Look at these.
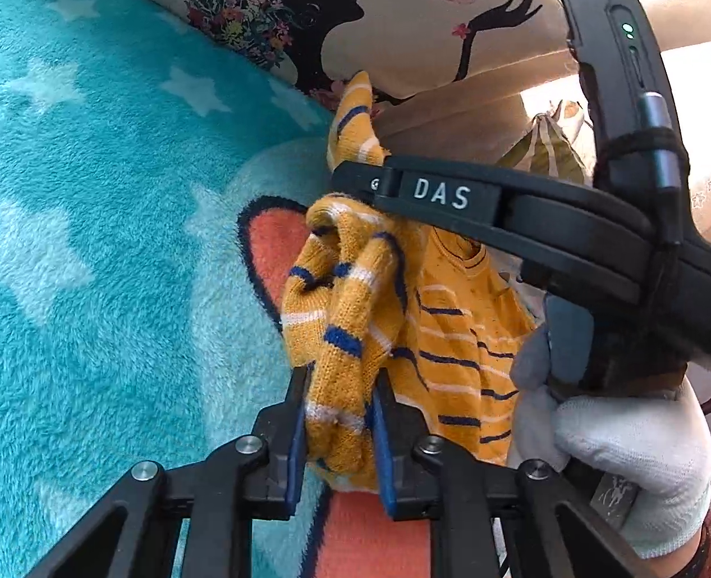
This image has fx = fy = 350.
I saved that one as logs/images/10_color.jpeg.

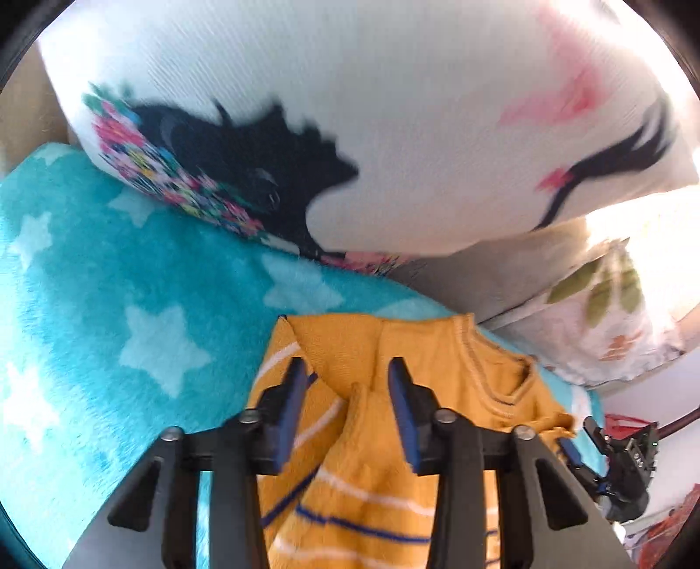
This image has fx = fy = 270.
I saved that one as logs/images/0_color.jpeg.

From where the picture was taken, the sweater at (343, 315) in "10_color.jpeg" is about 107 mm away.
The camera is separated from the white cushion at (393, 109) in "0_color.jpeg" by 70 mm.
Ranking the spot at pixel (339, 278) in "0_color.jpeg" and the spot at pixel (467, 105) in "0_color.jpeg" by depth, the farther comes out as the spot at pixel (339, 278) in "0_color.jpeg".
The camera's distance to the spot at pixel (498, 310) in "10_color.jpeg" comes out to 382 mm.
